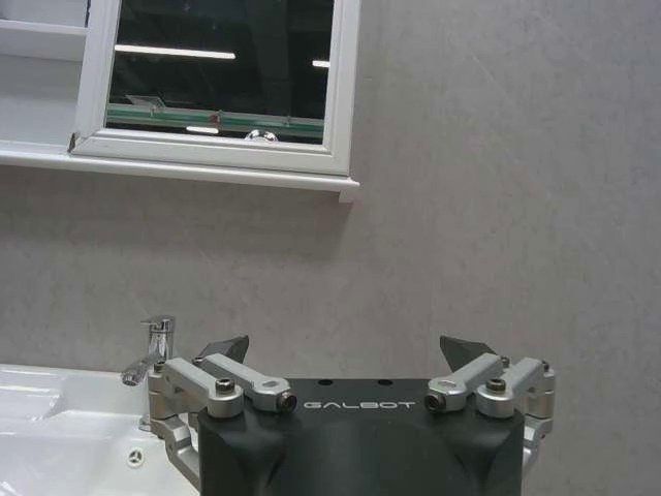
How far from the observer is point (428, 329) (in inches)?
29.92

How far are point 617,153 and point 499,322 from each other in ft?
1.308

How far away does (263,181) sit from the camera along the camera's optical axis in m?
0.672

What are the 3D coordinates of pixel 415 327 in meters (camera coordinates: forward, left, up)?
(0.760, -0.169, -0.143)

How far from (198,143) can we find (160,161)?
0.238 feet

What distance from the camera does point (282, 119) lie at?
0.718 metres

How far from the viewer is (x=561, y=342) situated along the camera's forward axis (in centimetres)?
75.5

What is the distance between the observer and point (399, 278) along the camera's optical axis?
30.11 inches

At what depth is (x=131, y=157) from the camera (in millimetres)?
674

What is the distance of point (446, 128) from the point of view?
77.6cm

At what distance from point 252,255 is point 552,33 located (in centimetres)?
72.5

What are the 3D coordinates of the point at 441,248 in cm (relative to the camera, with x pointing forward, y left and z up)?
(76.6, -22.0, 0.5)

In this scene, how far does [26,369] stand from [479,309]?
856 mm

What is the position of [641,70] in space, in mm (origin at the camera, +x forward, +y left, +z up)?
(773, -611, 349)

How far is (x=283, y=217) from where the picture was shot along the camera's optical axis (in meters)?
0.772

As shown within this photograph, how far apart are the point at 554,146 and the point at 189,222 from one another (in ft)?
2.350

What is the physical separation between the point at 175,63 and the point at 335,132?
1.063 feet

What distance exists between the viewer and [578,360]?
0.753m
